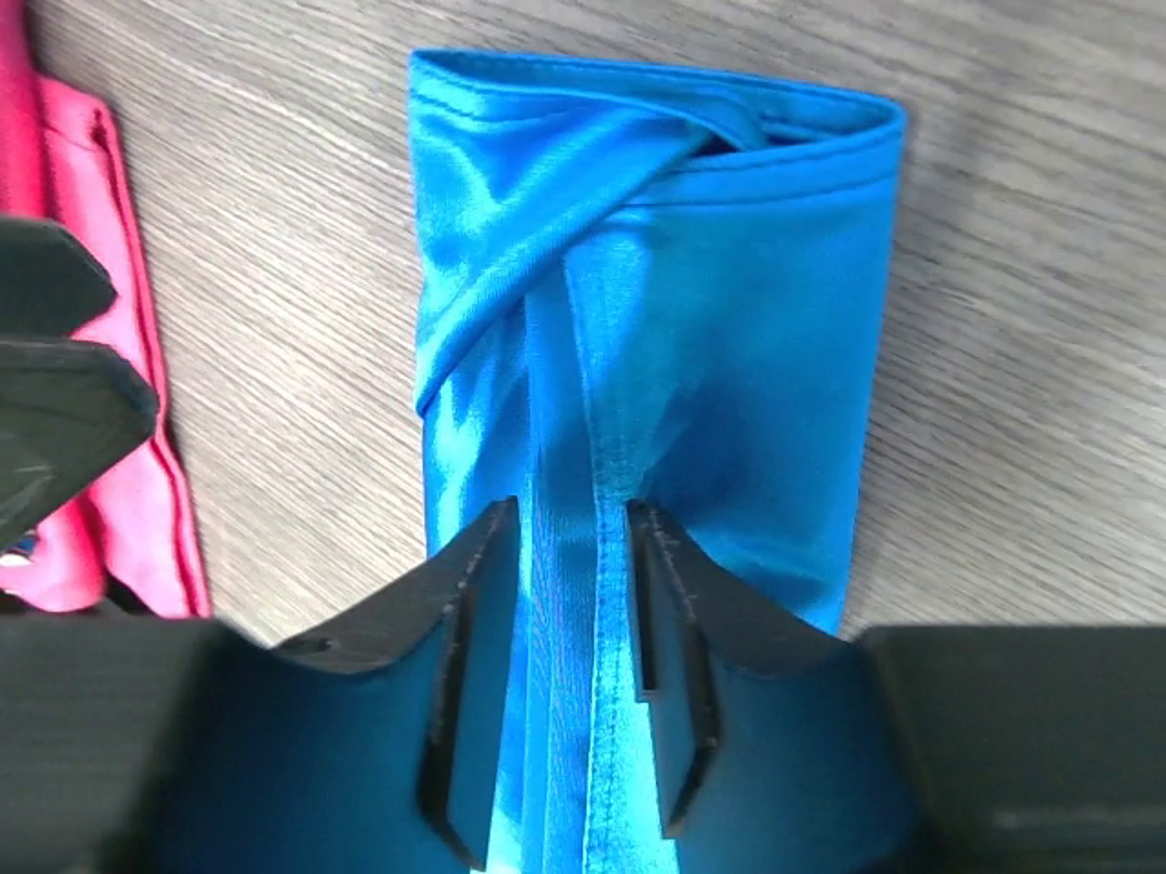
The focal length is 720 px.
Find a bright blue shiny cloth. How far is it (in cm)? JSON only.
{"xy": [658, 241], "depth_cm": 11.7}
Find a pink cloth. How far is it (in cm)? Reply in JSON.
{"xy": [128, 527], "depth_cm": 28.4}
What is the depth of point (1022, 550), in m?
0.12
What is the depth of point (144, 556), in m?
0.29
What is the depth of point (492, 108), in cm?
12.2
